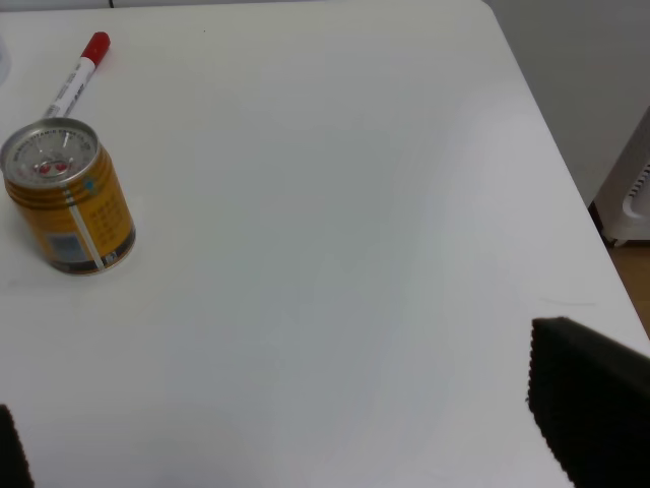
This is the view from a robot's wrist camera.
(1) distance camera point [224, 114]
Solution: Somewhere near 46.5cm.
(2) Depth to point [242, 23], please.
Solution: Estimated at 55.2cm.
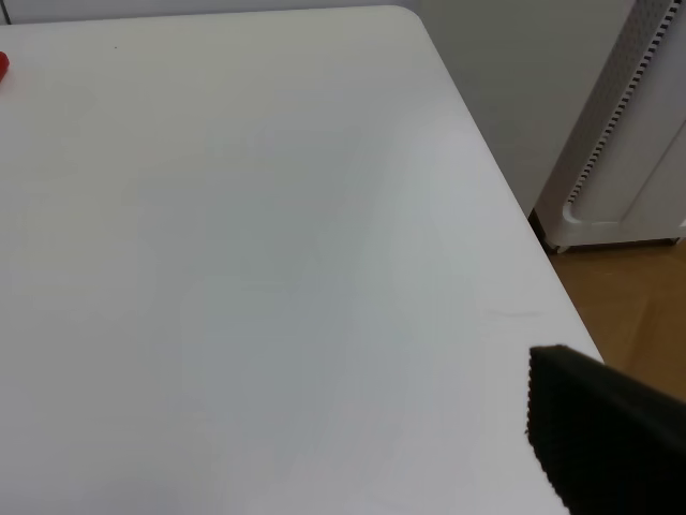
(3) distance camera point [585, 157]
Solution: Somewhere near 116.3cm.
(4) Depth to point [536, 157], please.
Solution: Estimated at 85.3cm.
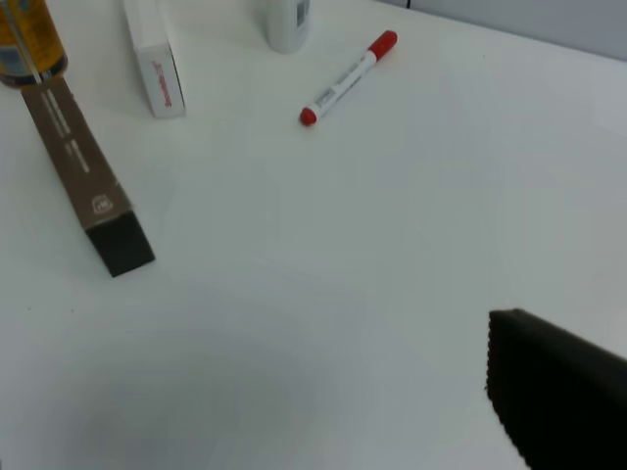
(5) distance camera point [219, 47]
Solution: Somewhere near 50.5cm.
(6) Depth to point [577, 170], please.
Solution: Estimated at 41.4cm.
